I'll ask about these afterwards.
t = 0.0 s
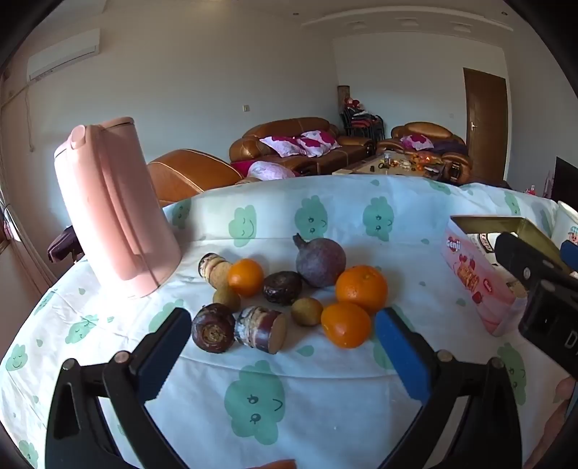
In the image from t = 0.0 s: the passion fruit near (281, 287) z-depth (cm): 19
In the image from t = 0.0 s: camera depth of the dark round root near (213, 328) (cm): 16
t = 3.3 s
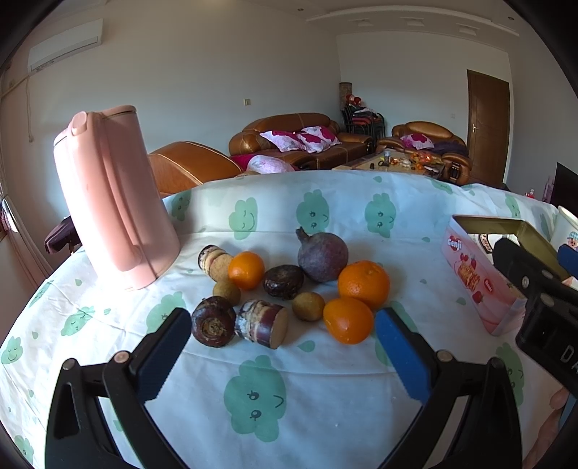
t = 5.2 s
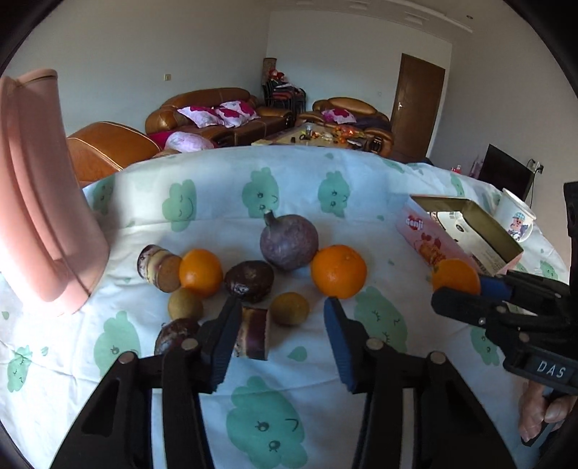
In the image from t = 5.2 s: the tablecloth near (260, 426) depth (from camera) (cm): 10
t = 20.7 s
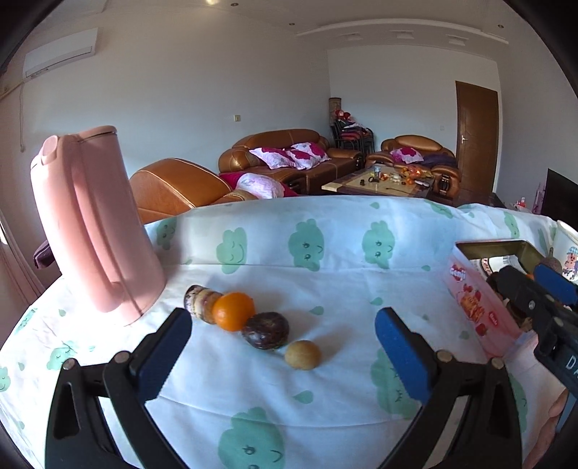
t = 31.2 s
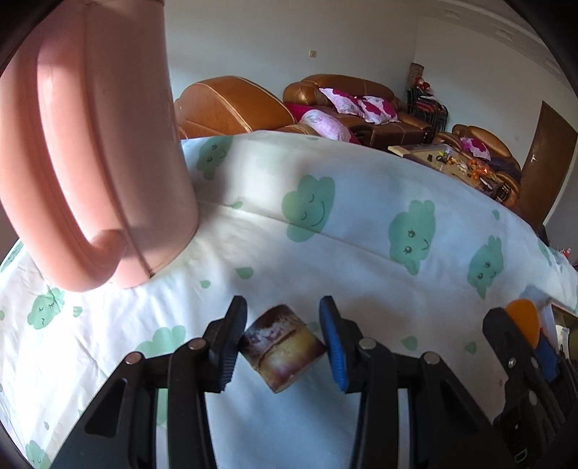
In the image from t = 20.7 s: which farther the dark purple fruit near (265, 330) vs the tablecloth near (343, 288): tablecloth
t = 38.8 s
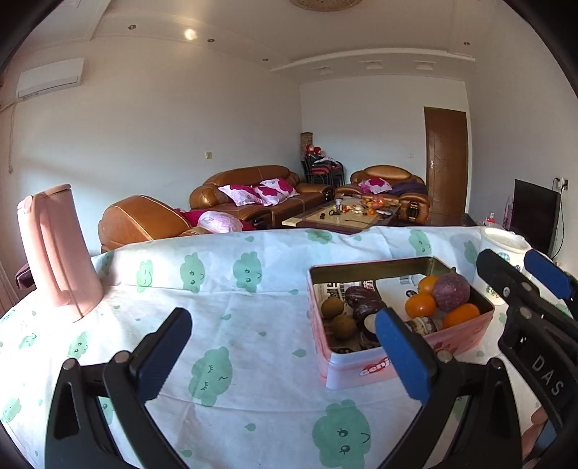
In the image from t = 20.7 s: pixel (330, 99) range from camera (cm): 375
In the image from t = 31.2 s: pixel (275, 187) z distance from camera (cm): 19
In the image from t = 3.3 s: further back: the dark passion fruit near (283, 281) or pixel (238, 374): dark passion fruit near (283, 281)
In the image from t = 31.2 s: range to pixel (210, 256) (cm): 17
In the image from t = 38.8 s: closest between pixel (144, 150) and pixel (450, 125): pixel (144, 150)
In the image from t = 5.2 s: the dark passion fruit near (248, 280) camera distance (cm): 16
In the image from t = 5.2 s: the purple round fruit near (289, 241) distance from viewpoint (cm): 17
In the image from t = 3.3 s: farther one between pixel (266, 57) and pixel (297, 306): pixel (266, 57)
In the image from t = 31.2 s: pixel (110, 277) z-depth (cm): 9
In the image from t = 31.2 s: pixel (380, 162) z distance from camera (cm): 17
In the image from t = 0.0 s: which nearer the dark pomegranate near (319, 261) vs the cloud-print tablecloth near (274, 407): cloud-print tablecloth
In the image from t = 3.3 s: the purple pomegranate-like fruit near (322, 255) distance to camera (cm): 19
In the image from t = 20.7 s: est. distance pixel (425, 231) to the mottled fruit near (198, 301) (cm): 28
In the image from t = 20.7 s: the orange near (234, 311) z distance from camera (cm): 18
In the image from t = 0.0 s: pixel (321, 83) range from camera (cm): 318
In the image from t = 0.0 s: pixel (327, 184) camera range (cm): 29
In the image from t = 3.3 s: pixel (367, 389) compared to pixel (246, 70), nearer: pixel (367, 389)
